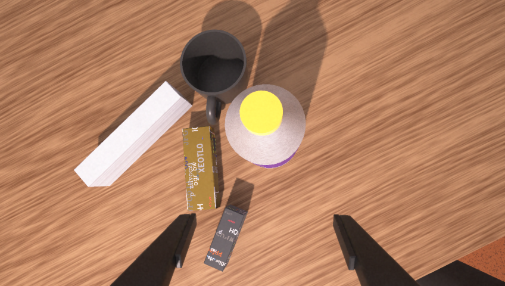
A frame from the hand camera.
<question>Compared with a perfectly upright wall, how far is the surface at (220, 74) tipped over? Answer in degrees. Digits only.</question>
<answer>90</answer>
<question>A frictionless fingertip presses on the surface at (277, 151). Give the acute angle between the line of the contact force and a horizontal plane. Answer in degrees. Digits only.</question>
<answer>33</answer>
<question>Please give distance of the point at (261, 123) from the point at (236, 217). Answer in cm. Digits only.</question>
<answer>15.4</answer>
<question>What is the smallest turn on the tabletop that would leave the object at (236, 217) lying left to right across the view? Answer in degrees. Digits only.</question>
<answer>69</answer>
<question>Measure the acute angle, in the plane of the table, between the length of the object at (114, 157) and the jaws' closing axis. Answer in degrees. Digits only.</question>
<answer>44</answer>
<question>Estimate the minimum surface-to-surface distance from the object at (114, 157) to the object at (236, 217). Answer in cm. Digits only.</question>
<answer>11.9</answer>
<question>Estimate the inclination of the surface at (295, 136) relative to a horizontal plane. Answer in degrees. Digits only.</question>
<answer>57</answer>
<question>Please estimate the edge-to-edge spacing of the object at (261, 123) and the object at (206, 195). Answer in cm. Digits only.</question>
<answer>3.1</answer>
